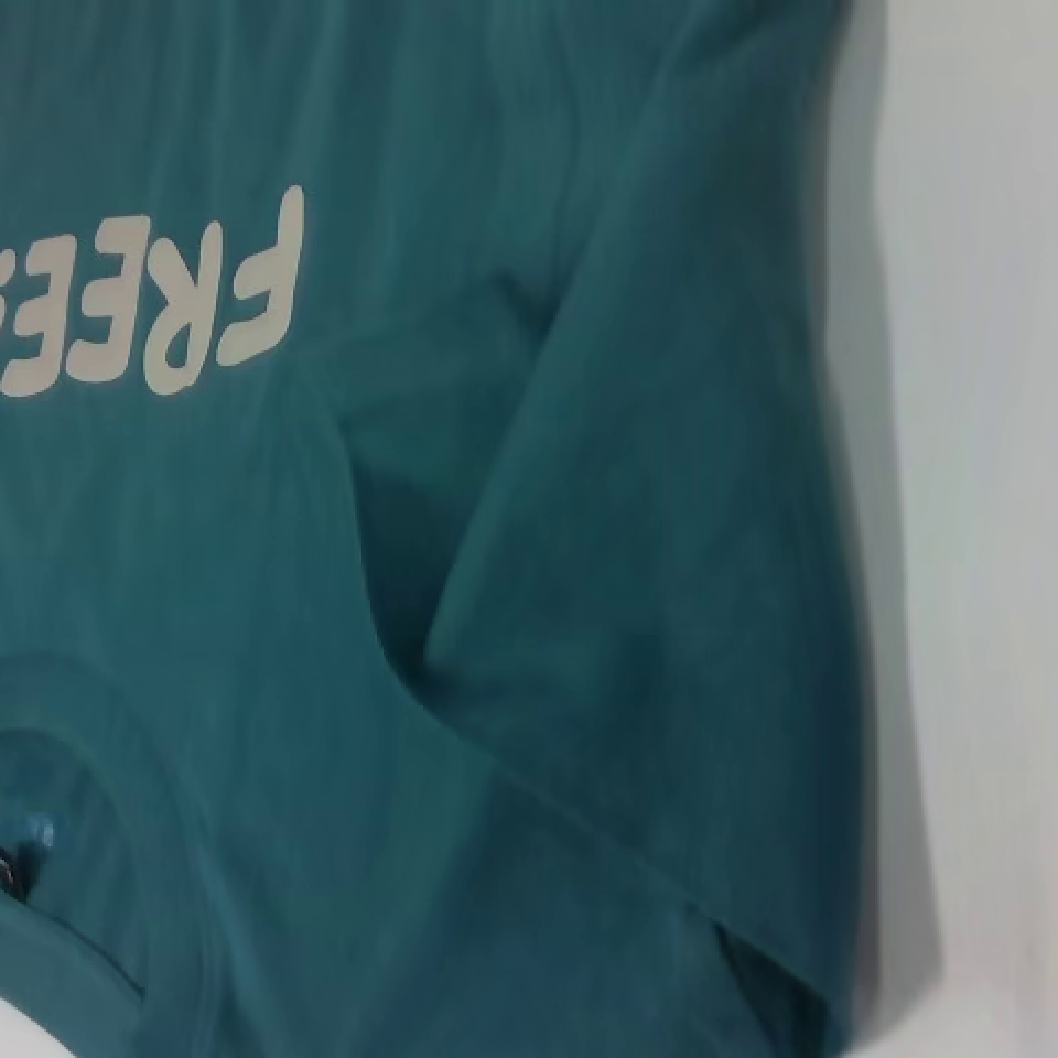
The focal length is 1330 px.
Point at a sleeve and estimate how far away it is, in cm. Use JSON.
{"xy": [644, 640], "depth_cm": 26.4}
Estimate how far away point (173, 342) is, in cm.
40.0
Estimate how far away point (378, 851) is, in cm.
30.8
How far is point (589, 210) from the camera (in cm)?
29.5
